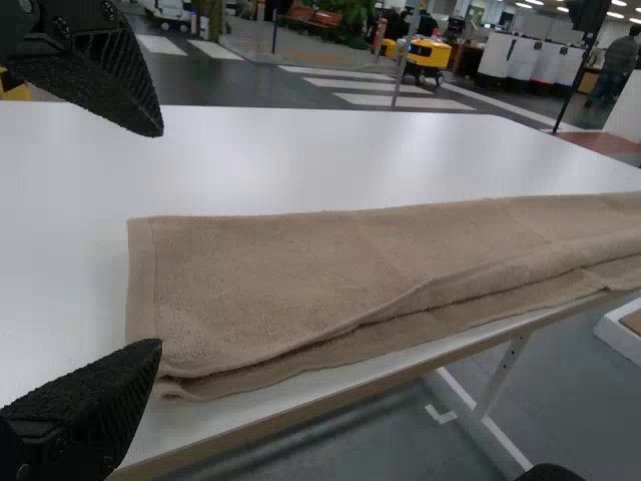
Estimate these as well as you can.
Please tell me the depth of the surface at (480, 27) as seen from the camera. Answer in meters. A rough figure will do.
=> roughly 8.03 meters
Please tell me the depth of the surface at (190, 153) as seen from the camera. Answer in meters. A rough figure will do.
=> roughly 0.50 meters
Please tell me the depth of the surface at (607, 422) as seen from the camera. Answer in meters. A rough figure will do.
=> roughly 1.24 meters
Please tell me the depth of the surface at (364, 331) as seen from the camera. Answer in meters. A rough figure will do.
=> roughly 0.27 meters
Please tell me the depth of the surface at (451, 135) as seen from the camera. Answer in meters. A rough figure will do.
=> roughly 0.78 meters
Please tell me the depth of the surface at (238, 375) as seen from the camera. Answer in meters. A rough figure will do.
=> roughly 0.22 meters
